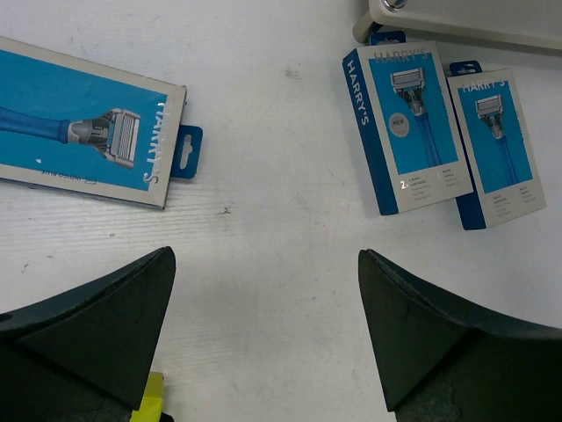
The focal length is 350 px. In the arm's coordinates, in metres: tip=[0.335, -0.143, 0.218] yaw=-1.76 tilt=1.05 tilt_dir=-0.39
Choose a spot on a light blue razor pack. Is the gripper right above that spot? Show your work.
Light blue razor pack: at (397, 83)
Going straight down, the gripper lands at: (209, 257)
Gap right in the picture ≈ 0.198 m
Gap up in the picture ≈ 0.197 m
Picture right, in the arm's axes = (cos(yaw), sin(yaw)) = (cos(-1.76), sin(-1.76)) = (-0.188, -0.982)
Picture up, in the arm's axes = (-sin(yaw), cos(yaw)) = (0.982, -0.188)
Move = gap right × picture right + gap up × picture up = 0.198 × (-0.188, -0.982) + 0.197 × (0.982, -0.188) = (0.156, -0.231) m
Goal = tip + move = (0.335, -0.143) + (0.156, -0.231) = (0.491, -0.374) m
Length of the move = √(0.156² + (-0.231)²) = 0.279 m
Lined up (within 0.02 m)? 0.279 ≥ 0.02, so no
